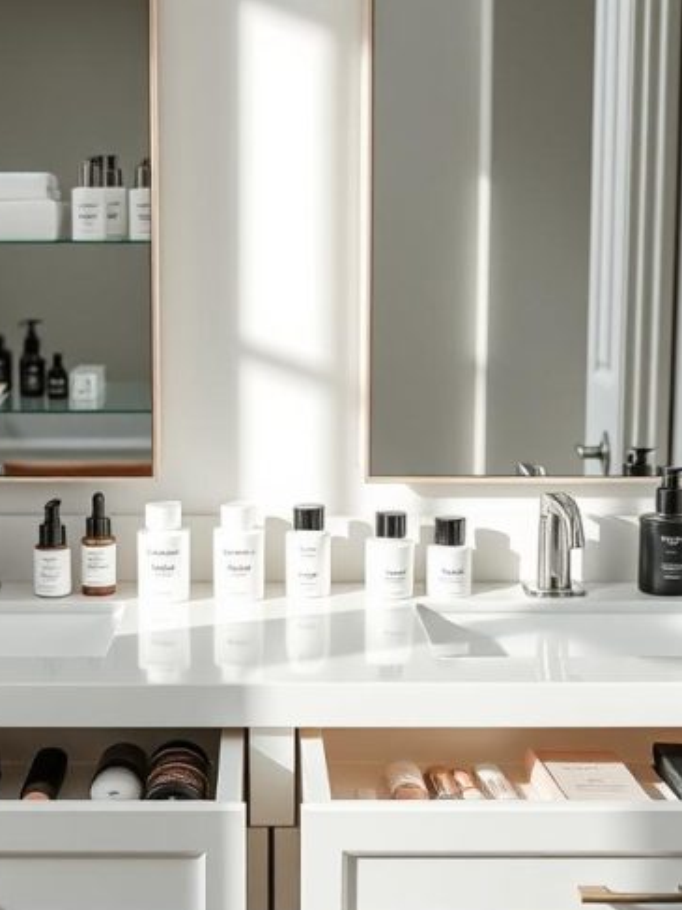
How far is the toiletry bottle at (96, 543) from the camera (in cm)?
243.8
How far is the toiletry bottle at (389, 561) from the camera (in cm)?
239.6
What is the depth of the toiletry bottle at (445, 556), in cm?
242.0
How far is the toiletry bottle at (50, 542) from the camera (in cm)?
242.2
